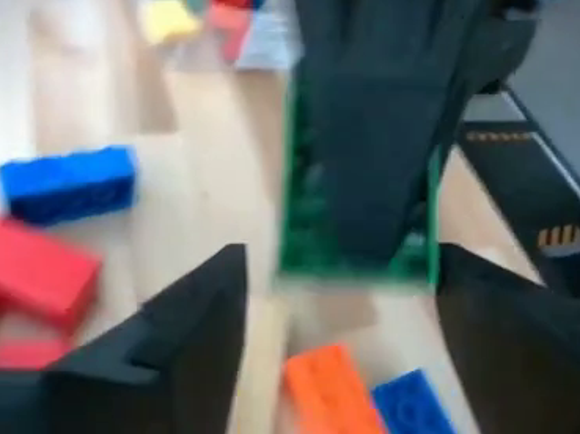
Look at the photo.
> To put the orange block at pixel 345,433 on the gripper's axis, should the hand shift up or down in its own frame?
Down.
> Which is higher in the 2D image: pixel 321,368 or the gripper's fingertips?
The gripper's fingertips.
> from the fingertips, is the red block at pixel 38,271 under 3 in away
Nope.
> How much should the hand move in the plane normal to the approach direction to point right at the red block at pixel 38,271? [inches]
4.7 in left and 2.2 in down.
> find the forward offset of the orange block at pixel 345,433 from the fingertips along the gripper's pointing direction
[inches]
3.1 in.
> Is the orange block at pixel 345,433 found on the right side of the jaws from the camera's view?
Yep.
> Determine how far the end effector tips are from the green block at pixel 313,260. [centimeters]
0.9 cm.
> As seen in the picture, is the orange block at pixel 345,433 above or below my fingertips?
Below.
